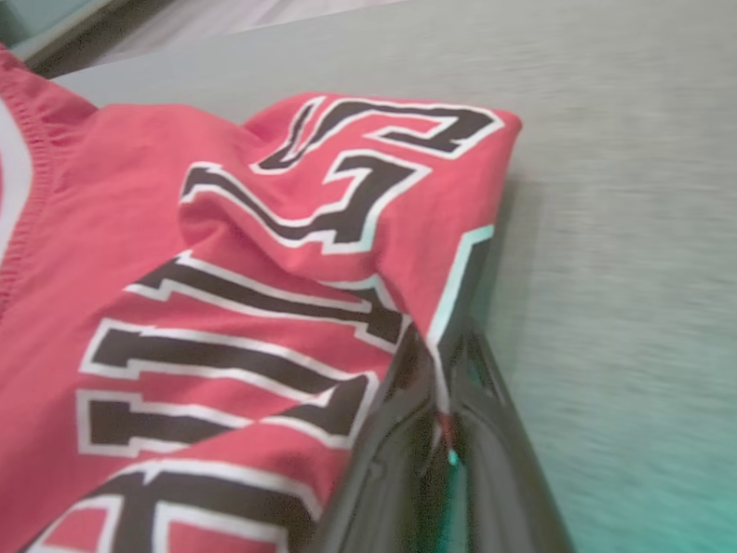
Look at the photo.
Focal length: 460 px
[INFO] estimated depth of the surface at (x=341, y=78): 8.3 inches.
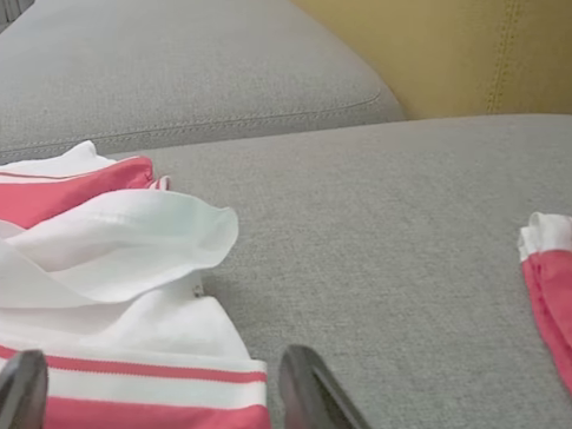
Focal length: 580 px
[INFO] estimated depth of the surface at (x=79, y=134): 22.3 inches.
